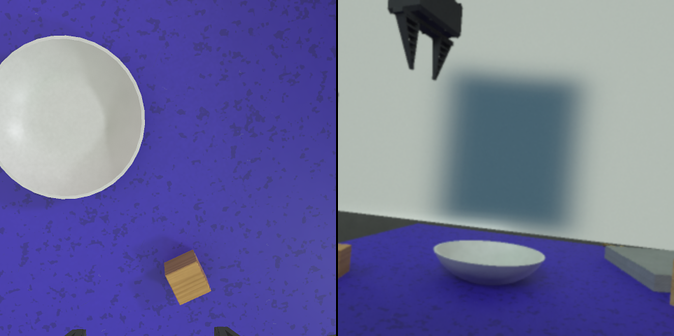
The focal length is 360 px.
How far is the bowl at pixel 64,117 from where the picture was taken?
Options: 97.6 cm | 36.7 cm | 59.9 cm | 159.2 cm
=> 36.7 cm
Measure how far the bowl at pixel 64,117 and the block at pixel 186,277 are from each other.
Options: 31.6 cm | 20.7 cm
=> 20.7 cm
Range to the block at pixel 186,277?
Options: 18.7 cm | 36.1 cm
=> 36.1 cm
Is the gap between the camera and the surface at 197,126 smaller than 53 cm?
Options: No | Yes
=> Yes
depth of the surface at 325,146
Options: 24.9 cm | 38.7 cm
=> 38.7 cm
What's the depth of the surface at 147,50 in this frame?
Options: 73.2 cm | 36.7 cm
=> 36.7 cm
